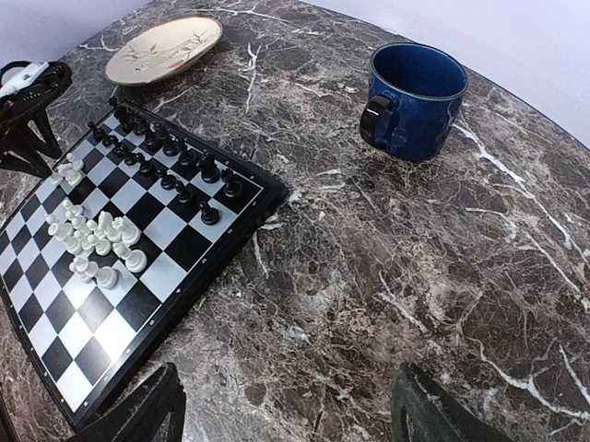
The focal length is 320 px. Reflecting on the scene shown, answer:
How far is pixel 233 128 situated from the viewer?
0.336 meters

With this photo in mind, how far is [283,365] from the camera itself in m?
0.215

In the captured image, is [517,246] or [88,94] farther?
[88,94]

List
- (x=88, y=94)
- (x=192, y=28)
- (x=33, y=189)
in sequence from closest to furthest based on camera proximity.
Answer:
(x=33, y=189), (x=88, y=94), (x=192, y=28)

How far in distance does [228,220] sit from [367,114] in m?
0.141

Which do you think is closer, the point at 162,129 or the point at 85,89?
the point at 162,129

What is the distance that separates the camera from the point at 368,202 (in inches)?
10.76

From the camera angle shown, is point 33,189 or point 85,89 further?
point 85,89

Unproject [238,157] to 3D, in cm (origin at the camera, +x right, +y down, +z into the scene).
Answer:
(-4.9, -6.6, 31.5)

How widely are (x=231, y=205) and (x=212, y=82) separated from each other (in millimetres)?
217

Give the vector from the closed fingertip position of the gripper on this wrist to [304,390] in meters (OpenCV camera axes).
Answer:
(0.012, 0.069, 0.110)

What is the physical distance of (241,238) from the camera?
256 millimetres

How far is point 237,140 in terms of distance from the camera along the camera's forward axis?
1.072ft

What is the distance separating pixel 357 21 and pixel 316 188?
0.348 metres

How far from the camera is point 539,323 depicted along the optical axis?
19.9 centimetres

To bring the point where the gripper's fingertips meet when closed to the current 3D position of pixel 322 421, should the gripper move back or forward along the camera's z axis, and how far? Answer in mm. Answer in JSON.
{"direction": "forward", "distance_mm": 98}

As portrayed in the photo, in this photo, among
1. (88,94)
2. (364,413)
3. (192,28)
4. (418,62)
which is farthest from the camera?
(192,28)

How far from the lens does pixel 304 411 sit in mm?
196

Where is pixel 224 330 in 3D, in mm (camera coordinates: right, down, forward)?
(-48, 84, 231)

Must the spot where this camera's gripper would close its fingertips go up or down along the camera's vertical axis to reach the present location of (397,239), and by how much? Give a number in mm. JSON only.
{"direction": "up", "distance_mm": 37}

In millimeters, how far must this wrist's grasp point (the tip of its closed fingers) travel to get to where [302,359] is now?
132

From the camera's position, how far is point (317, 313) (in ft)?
0.759

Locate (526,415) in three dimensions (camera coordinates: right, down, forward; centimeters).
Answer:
(18.9, 15.3, 16.5)

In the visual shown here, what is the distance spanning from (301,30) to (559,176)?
1.369 ft

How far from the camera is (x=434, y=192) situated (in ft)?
0.890

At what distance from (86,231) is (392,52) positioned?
1.112 ft

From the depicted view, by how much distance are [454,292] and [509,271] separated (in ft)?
0.201
